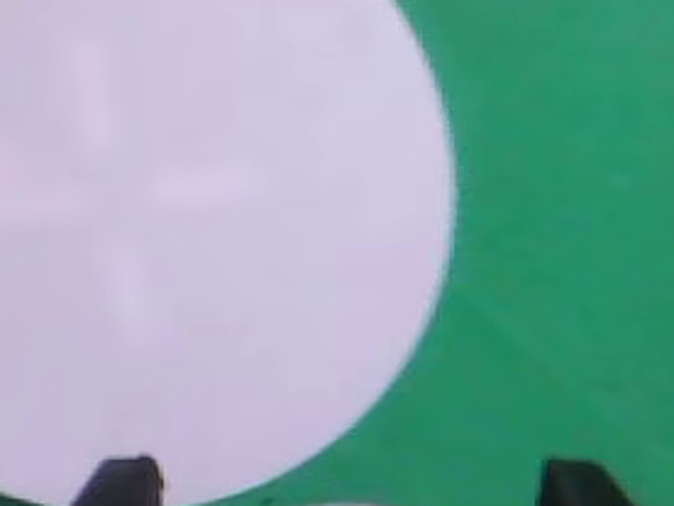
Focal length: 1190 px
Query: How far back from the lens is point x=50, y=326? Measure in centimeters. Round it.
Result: 21 cm
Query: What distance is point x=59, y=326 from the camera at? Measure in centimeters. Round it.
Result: 21 cm
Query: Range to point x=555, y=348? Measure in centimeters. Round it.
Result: 23 cm
